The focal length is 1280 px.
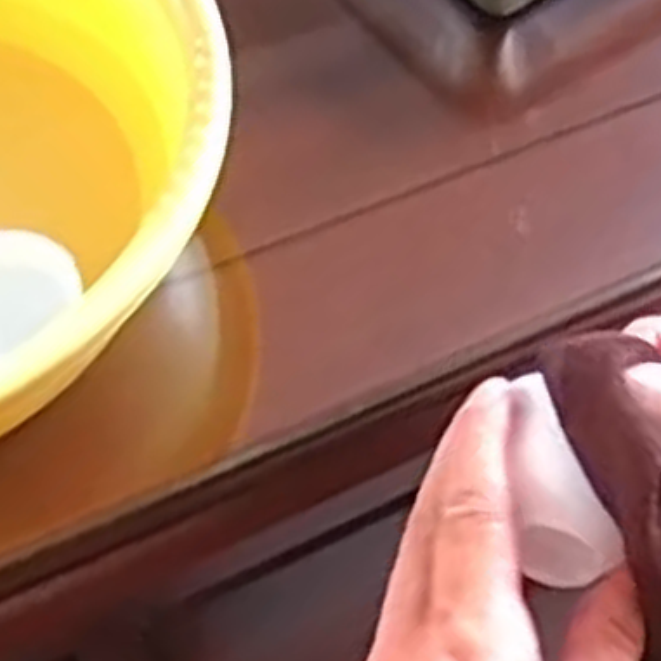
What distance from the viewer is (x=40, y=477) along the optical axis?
546 mm

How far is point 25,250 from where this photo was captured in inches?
19.05

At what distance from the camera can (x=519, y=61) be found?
0.611m

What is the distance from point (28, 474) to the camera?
0.544 metres

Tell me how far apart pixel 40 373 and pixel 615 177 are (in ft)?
0.855

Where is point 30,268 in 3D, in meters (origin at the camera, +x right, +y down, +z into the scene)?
(-0.111, -0.024, 0.483)

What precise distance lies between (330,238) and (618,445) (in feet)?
0.800

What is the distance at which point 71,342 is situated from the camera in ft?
1.433

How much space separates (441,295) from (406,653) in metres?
0.225

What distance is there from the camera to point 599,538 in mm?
336

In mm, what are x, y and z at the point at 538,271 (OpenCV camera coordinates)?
(87, -24, 526)

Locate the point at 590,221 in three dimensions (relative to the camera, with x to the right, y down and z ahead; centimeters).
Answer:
(11.2, -4.7, 54.0)

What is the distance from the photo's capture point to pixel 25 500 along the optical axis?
21.41 inches

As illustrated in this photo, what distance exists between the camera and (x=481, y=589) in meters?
0.316

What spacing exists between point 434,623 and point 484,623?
1.4cm

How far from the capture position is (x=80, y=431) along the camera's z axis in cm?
54.9

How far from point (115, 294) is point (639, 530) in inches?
7.91

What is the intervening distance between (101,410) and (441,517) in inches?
9.81
